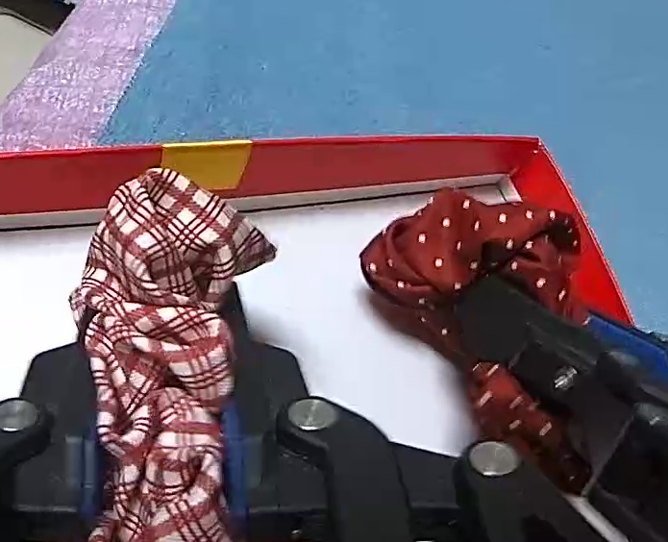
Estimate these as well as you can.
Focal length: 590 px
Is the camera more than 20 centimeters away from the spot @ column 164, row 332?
No.

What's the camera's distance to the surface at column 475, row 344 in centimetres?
Approx. 15.1 centimeters.

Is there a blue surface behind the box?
Yes, there is.

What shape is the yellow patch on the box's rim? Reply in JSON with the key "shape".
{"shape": "four-sided, roughly rectangular"}

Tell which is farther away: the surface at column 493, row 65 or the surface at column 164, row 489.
The surface at column 493, row 65.

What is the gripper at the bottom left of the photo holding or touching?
It is holding a bunched-up checked cloth.

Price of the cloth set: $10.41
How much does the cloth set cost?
The cloth set costs $10.41.

